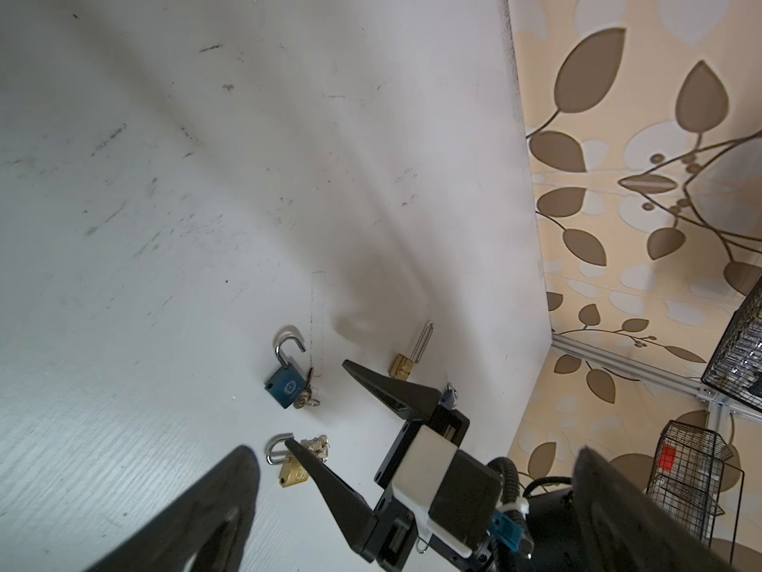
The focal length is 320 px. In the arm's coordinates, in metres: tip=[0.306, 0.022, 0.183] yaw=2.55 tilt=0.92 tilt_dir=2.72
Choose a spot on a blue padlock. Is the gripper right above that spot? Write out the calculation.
Blue padlock: pixel (287, 384)
Where the gripper would land: (185, 316)
Error right in the picture ≈ 0.052 m
Error up in the picture ≈ -0.070 m
Picture right, in the arm's axes = (cos(yaw), sin(yaw)) = (cos(2.55), sin(2.55)) = (-0.830, 0.558)
Picture up, in the arm's axes = (-sin(yaw), cos(yaw)) = (-0.558, -0.830)
Move = error right × picture right + error up × picture up = 0.052 × (-0.830, 0.558) + (-0.070) × (-0.558, -0.830) = (-0.004, 0.087) m
Target = tip + move = (0.306, 0.022) + (-0.004, 0.087) = (0.302, 0.109) m
Distance to move = √((-0.004)² + 0.087²) = 0.087 m
Lined up (within 0.02 m)? 0.087 ≥ 0.02, so no
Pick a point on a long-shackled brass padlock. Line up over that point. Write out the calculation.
Long-shackled brass padlock: pixel (406, 363)
Where the gripper would land: (185, 316)
Error right in the picture ≈ 0.193 m
Error up in the picture ≈ -0.121 m
Picture right, in the arm's axes = (cos(yaw), sin(yaw)) = (cos(2.55), sin(2.55)) = (-0.830, 0.558)
Picture up, in the arm's axes = (-sin(yaw), cos(yaw)) = (-0.558, -0.830)
Move = error right × picture right + error up × picture up = 0.193 × (-0.830, 0.558) + (-0.121) × (-0.558, -0.830) = (-0.093, 0.208) m
Target = tip + move = (0.306, 0.022) + (-0.093, 0.208) = (0.213, 0.230) m
Distance to move = √((-0.093)² + 0.208²) = 0.228 m
Lined up to begin with (within 0.02 m)? 0.228 ≥ 0.02, so no
